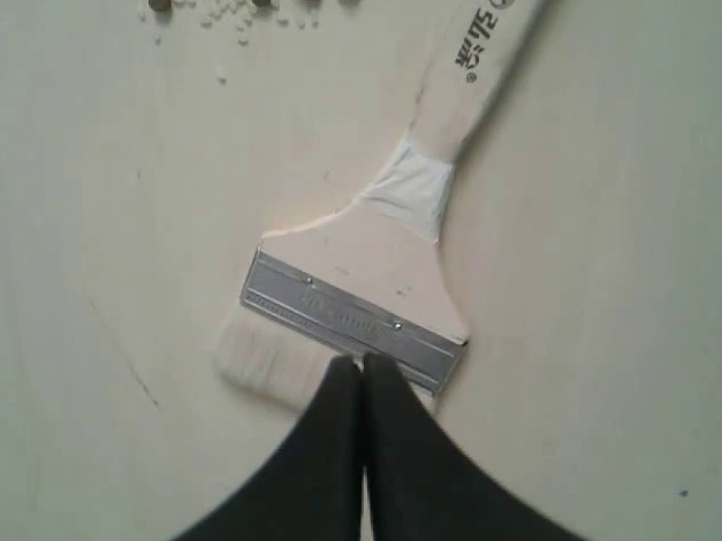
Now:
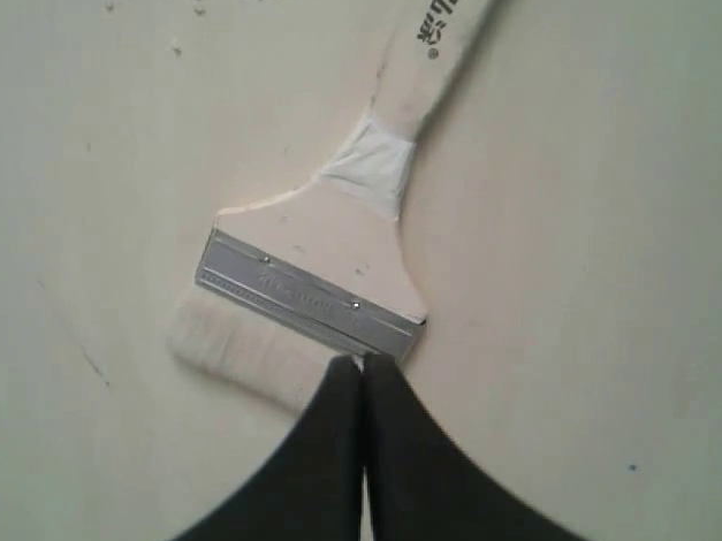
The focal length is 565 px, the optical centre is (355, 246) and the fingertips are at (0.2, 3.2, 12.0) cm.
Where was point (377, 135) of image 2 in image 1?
[416, 158]
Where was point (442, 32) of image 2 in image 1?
[480, 57]
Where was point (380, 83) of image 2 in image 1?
[419, 108]
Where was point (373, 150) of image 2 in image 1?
[413, 173]
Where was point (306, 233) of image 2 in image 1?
[348, 254]
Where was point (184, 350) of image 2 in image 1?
[230, 370]
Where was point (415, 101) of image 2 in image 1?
[453, 125]
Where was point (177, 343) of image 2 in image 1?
[223, 363]
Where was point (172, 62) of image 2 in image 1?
[216, 90]
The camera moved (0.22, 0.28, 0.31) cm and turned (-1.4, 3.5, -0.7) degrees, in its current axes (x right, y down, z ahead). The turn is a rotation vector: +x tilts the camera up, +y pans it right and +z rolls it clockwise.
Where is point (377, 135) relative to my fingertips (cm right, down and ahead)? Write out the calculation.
In image 1: (416, 158)
Lens distortion: small
With the camera's turn undone = (416, 158) rotated by (1.4, -3.5, 0.7) degrees = (383, 145)
Disparity in y = 145 - 135 = 10 px
Pixels from centre = 145 - 246 = -101 px
Depth = (focal length * move down - pixels from centre * move ahead) / disparity = (565 * 0.28 - (-101) * 0.31) / 10 = (158.2 - (-31.31)) / 10 = 189.51 / 10 = 19.0 cm
Right of the camera = (x - centre x) * depth / focal length = (377 - 355) * 19.0 / 565 = 0.7 cm
Down from the camera = (y - centre y) * depth / focal length = (135 - 246) * 19.0 / 565 = -3.7 cm
Offset = (right, down, depth) - fingertips = (0.7, -3.7, 19.0) - (0.2, 3.2, 12.0) = (0.5, -6.9, 7.0) cm
Between the fingers? no
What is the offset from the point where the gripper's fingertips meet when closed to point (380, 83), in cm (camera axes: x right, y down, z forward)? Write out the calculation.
In image 1: (419, 108)
Lens distortion: small, but the point shifts too little to triangulate reliably
Depth: about 19.2 cm
Right of the camera = (x - centre x) * depth / focal length = (380 - 355) * 19.2 / 565 = 0.8 cm
Down from the camera = (y - centre y) * depth / focal length = (83 - 246) * 19.2 / 565 = -5.5 cm
Offset = (right, down, depth) - fingertips = (0.8, -5.5, 19.2) - (0.2, 3.2, 12.0) = (0.6, -8.7, 7.2) cm
Between the fingers? no
